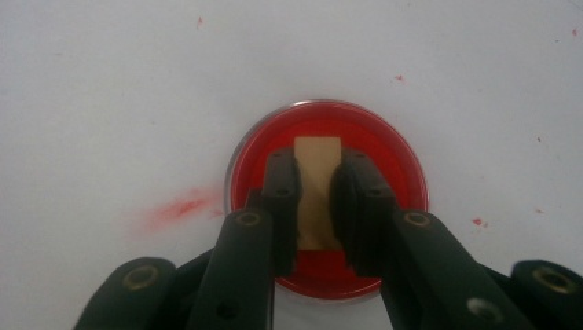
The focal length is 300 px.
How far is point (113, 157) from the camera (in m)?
0.125
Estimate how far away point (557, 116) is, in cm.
14.9
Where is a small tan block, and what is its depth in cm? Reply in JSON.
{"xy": [316, 156], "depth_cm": 9.6}
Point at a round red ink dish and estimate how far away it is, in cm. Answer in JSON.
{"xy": [392, 147], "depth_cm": 12.2}
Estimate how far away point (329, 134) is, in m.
0.124
